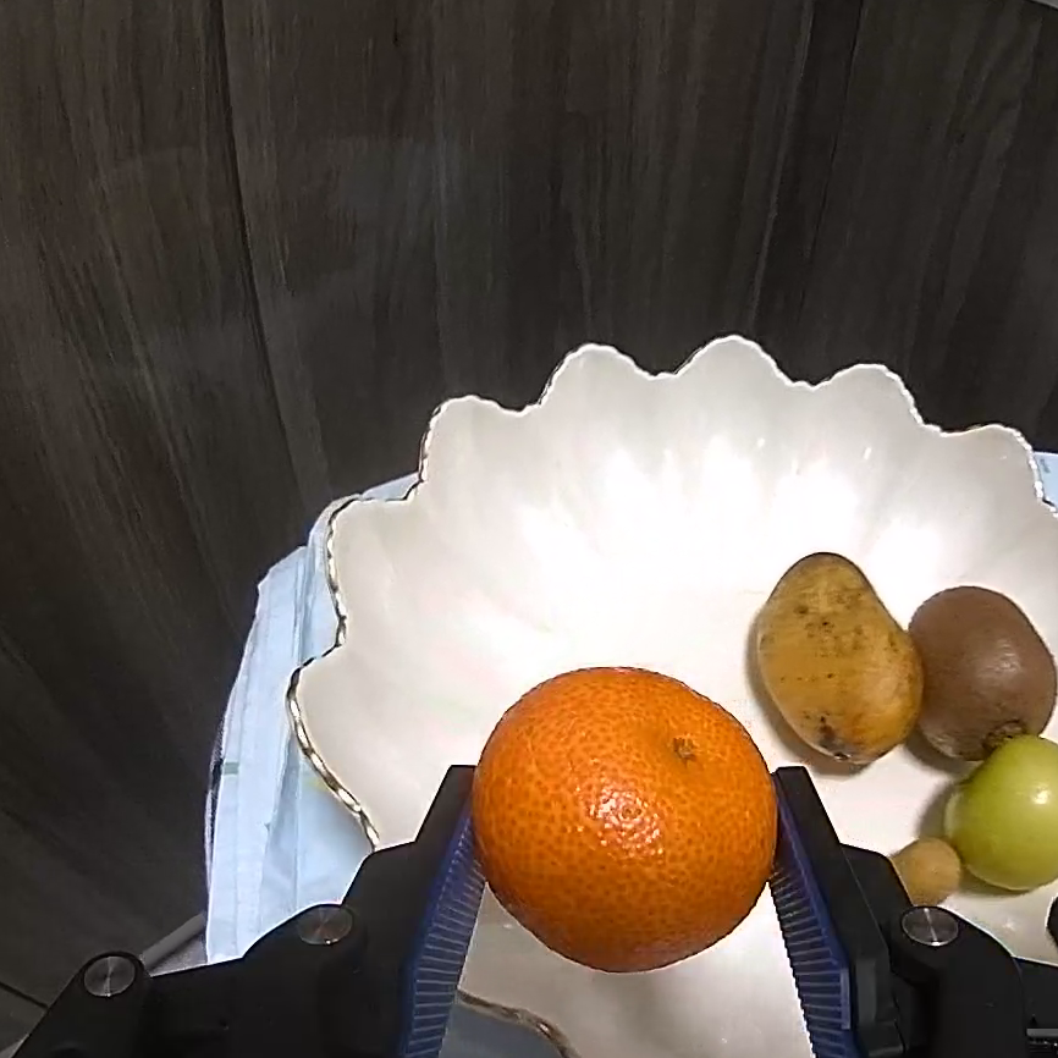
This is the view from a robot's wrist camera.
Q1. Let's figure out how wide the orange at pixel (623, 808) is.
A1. 4.4cm

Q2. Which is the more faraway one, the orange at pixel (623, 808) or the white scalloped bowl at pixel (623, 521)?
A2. the white scalloped bowl

